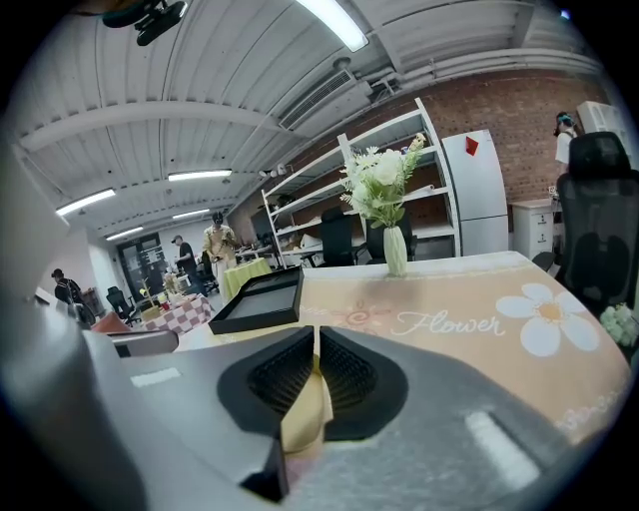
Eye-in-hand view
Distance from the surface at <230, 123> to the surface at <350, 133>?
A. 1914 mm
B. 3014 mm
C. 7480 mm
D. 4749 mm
A.
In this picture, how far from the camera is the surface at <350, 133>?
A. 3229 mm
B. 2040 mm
B.
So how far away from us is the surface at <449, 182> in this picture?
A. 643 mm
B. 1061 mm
B.
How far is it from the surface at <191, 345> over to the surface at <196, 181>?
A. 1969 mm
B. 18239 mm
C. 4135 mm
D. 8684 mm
C.
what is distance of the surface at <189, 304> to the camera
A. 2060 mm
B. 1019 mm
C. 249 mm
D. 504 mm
B.
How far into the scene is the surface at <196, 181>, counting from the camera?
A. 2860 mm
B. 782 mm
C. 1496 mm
A.
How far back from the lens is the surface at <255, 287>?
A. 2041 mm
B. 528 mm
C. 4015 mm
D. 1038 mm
B.
